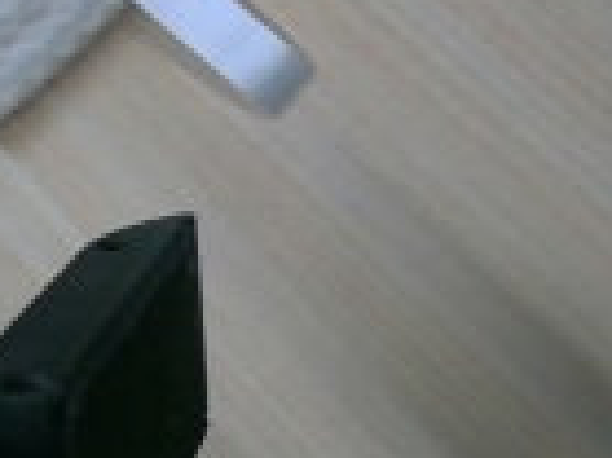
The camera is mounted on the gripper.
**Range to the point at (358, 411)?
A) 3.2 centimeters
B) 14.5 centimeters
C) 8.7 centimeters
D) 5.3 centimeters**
B

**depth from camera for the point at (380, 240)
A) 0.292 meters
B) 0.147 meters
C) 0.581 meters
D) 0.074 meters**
B

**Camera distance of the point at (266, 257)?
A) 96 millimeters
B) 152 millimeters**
B

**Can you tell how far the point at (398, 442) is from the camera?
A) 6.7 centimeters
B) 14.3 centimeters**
B

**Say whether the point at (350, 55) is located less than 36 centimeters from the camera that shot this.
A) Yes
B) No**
A

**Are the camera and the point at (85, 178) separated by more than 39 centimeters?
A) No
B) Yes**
A

